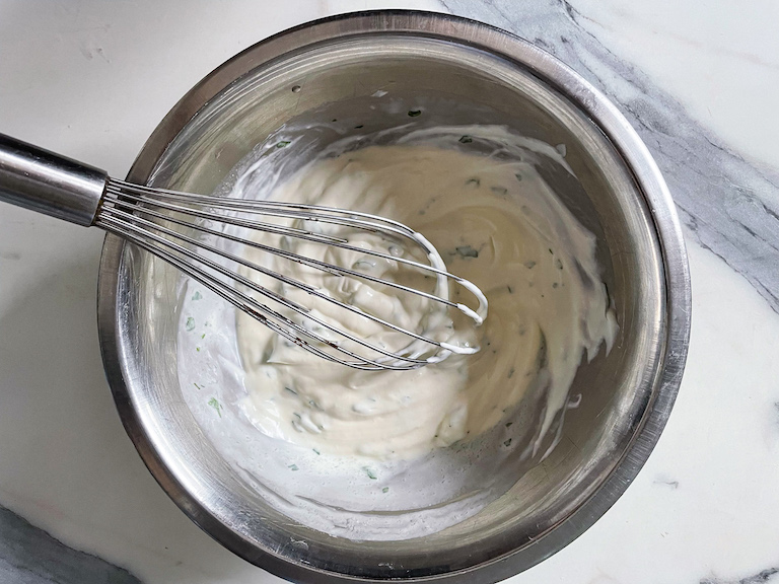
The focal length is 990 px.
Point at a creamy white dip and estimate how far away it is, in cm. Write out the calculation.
Pixel: (427, 409)
Edge pixels: (269, 503), (561, 153)
Apparent size = √((561 - 269)² + (503 - 153)²) = 456 px
True size ≈ 18.9 cm
Depth = focal length · true size / apparent size = 990 · 18.9 / 456 = 41.0 cm
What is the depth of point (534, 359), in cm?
41.1
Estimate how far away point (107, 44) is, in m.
0.422
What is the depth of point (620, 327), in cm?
37.1
